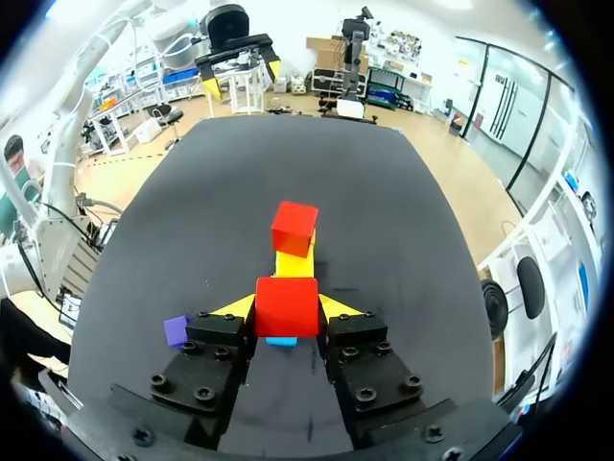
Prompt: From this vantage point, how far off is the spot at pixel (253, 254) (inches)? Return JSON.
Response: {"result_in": 10.5}

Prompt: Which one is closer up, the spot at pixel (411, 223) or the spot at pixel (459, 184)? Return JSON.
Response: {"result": "spot at pixel (411, 223)"}

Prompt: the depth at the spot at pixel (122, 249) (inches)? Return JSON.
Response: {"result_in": 10.0}

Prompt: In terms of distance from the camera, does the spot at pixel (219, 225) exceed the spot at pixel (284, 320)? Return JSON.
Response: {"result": true}

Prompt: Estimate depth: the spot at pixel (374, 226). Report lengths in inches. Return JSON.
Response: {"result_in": 11.9}

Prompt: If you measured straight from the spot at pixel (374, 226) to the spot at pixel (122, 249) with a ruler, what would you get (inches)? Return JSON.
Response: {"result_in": 16.8}

